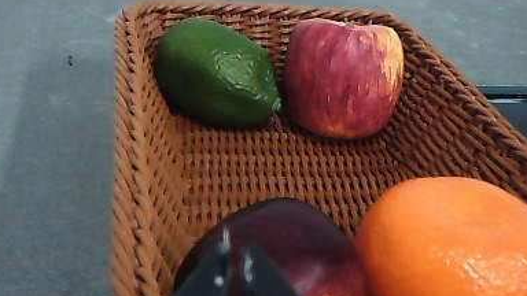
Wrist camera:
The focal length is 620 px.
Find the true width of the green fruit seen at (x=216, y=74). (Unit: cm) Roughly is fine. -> approximately 6cm
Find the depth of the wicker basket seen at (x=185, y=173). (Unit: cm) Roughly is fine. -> approximately 34cm
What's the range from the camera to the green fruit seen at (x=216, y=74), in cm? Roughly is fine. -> approximately 35cm
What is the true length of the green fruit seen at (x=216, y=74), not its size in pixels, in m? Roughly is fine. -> approximately 0.08m
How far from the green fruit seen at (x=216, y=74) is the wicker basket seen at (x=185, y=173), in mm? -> approximately 58mm
